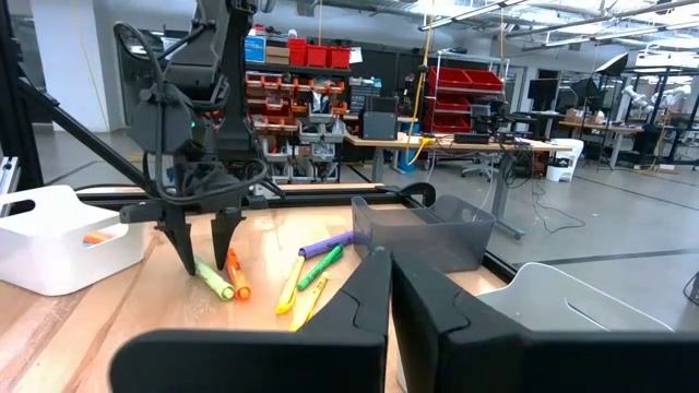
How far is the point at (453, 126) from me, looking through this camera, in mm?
4144 mm
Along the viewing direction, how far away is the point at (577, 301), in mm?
345 mm
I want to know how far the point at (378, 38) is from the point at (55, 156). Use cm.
418.7 cm
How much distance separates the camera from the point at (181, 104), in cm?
39.4 cm
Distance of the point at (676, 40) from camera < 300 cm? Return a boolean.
false
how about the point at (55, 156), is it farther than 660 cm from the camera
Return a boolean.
false
